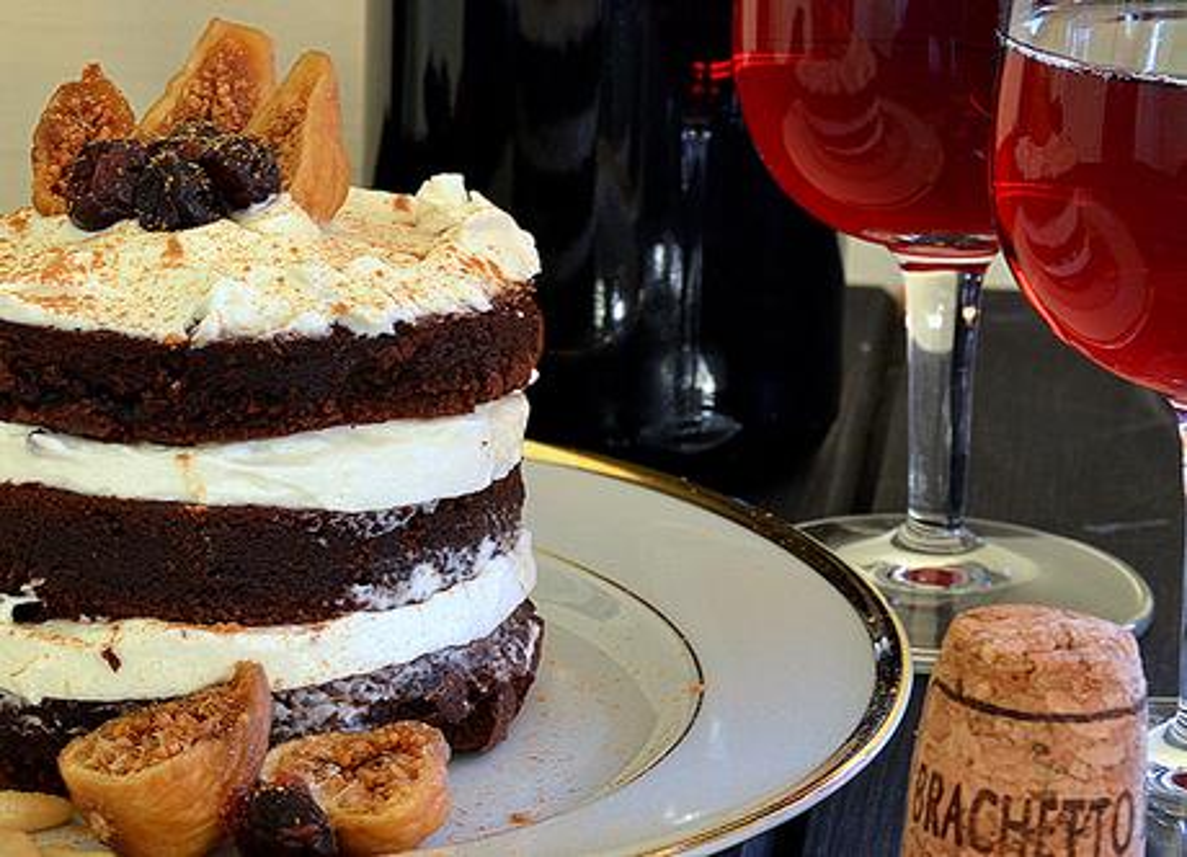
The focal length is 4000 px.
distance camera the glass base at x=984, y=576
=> around 802mm
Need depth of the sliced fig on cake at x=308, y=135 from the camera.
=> around 710mm
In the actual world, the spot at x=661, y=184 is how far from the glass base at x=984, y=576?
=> around 112mm
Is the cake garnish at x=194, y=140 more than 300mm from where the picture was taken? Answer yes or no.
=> yes
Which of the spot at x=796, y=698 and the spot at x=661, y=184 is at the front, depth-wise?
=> the spot at x=796, y=698
